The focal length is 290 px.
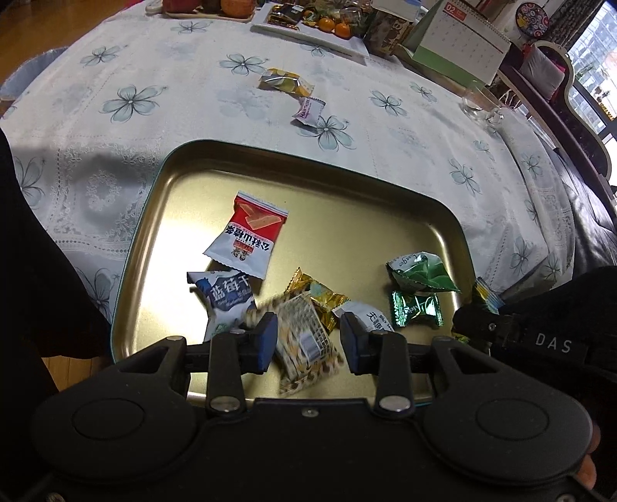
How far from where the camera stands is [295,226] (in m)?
0.252

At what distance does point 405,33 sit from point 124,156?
664mm

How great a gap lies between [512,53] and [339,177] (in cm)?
254.2

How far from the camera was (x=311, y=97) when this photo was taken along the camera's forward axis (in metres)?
0.343

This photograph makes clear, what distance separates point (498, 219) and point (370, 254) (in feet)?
0.861

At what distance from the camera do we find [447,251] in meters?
0.301

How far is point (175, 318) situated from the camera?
0.184 metres

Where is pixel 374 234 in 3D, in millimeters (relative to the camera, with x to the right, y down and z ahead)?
(62, -17, 280)

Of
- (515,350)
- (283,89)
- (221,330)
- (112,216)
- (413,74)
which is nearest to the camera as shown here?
(515,350)

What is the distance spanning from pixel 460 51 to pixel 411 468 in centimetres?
78.7

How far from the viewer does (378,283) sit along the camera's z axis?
0.256 m

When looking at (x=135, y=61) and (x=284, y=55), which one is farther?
(x=284, y=55)

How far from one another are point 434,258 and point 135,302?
0.847 feet

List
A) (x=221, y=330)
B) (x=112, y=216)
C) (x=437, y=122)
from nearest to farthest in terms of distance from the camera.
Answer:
(x=221, y=330) → (x=112, y=216) → (x=437, y=122)

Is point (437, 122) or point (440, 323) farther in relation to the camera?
point (437, 122)

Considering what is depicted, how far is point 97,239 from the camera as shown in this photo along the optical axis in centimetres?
23.0

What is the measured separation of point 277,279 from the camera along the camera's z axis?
22.4 centimetres

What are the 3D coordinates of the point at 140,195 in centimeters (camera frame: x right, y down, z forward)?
(-17.1, -5.6, 24.8)

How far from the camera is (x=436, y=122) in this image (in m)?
0.471

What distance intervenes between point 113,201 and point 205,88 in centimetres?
18.3

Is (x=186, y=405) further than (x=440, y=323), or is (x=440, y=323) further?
(x=440, y=323)

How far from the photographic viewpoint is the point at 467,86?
0.598 meters

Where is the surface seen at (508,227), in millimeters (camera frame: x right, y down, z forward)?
(307, -38, 373)
